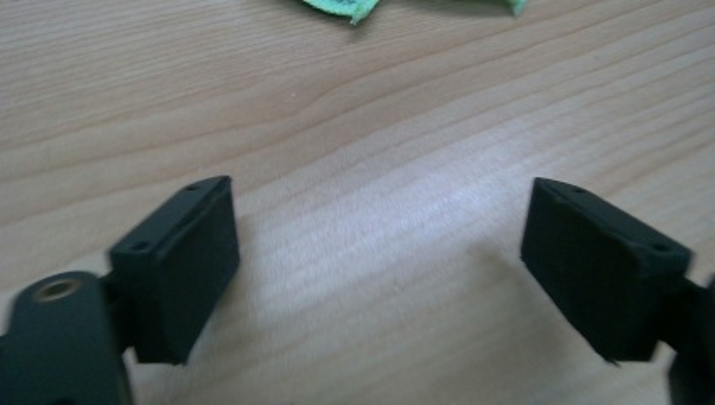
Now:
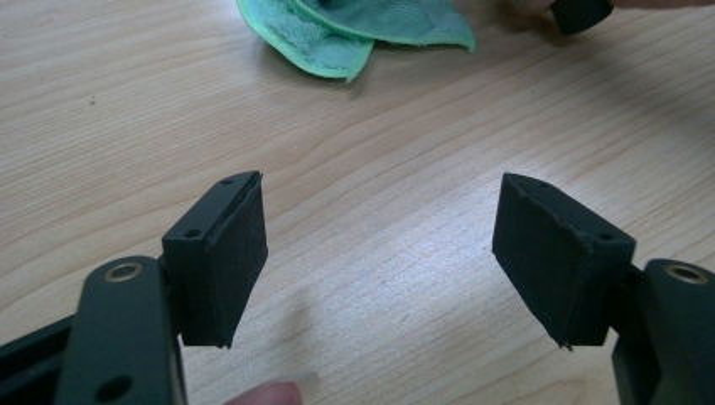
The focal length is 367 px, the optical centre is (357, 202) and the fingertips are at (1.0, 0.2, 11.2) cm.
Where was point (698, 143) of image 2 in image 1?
out of view
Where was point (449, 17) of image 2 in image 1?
out of view
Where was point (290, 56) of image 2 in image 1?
out of view
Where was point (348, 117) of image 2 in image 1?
[365, 61]
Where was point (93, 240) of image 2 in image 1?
[3, 193]
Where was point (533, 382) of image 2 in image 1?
out of view
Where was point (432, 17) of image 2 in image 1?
out of view
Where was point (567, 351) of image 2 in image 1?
[612, 366]
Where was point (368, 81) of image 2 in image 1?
[392, 19]
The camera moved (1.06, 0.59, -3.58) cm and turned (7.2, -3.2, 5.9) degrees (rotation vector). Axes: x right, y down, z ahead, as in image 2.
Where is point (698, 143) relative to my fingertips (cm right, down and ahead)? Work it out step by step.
Match in image 1: out of view, so can't triangulate
Depth by eye ≈ 16.2 cm
Right of the camera = (x − centre x) × depth / focal length = (698 − 357) × 16.2 / 367 = 15.1 cm
Down from the camera = (y − centre y) × depth / focal length = (143 − 202) × 16.2 / 367 = -2.6 cm
Offset = (right, down, depth) − fingertips = (15.1, -2.6, 16.2) − (1.0, 0.2, 11.2) = (14.1, -2.8, 5.0) cm
Between the fingers? no
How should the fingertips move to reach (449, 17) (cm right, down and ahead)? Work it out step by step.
Match in image 1: out of view, so can't triangulate
Depth by eye ≈ 20.4 cm
Right of the camera = (x − centre x) × depth / focal length = (449 − 357) × 20.4 / 367 = 5.1 cm
Down from the camera = (y − centre y) × depth / focal length = (17 − 202) × 20.4 / 367 = -10.3 cm
Offset = (right, down, depth) − fingertips = (5.1, -10.3, 20.4) − (1.0, 0.2, 11.2) = (4.1, -10.5, 9.2) cm
Between the fingers? no
